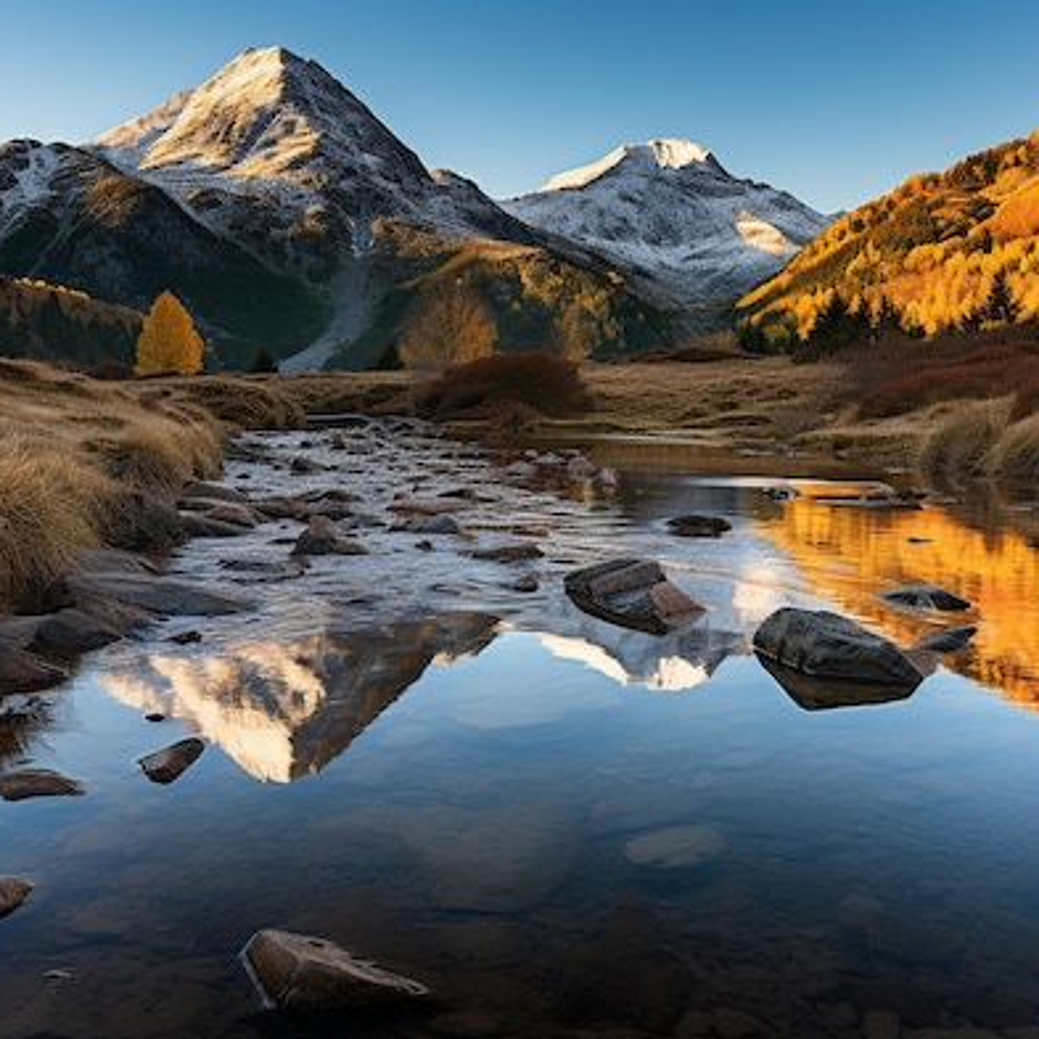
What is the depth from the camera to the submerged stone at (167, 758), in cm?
462.5
